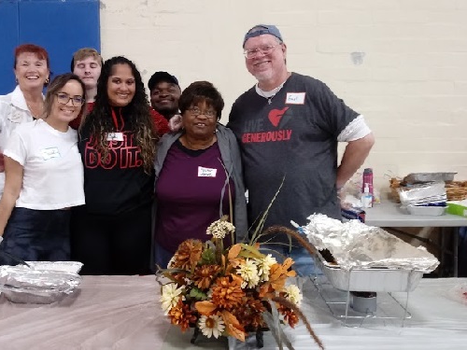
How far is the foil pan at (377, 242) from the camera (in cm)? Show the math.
Endpoints: (301, 227), (432, 271)
True span ≈ 39.3 cm
Span in the image = √((432 − 301)² + (271 − 227)²) = 138 px
Focal length ≈ 480 px
Distance from the camera = focal length × true span / span in the image = 480 × 39.3 / 138 = 136.7 cm
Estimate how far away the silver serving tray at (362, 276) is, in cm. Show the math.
Endpoints: (315, 261), (421, 278)
True span ≈ 27.6 cm
Span in the image = √((421 − 315)² + (278 − 261)²) = 107 px
Distance from the camera = focal length × true span / span in the image = 480 × 27.6 / 107 = 123.8 cm
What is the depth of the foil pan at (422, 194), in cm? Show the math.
Endpoints: (399, 199), (446, 191)
True span ≈ 29.0 cm
Span in the image = √((446 − 399)² + (199 − 191)²) = 48 px
Distance from the camera = focal length × true span / span in the image = 480 × 29.0 / 48 = 290.0 cm
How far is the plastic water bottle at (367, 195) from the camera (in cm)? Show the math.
Endpoints: (367, 183), (367, 208)
True span ≈ 16.3 cm
Span in the image = 208 − 183 = 25 px
Distance from the camera = focal length × true span / span in the image = 480 × 16.3 / 25 = 313.0 cm
